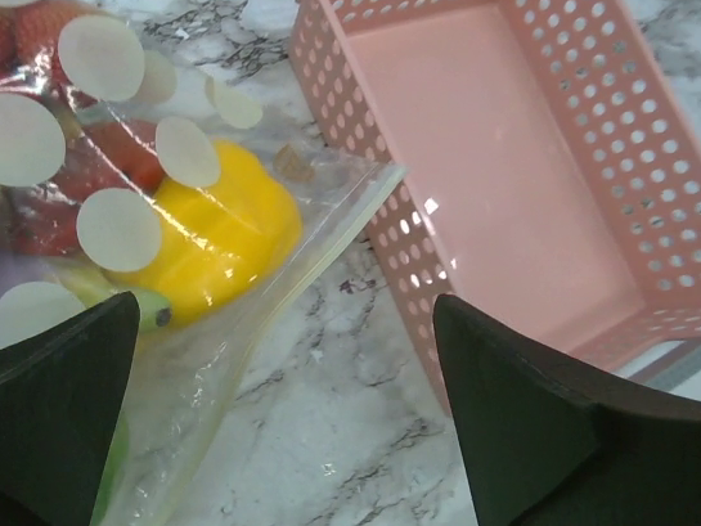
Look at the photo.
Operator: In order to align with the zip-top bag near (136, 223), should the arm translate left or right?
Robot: left
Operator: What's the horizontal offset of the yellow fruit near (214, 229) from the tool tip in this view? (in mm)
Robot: left: 28
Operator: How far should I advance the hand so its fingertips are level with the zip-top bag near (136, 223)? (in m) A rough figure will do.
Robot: 0.03
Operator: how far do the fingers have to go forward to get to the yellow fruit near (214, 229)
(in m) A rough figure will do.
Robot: 0.04
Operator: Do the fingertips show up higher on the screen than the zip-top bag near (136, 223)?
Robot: no
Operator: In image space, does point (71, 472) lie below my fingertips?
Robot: yes
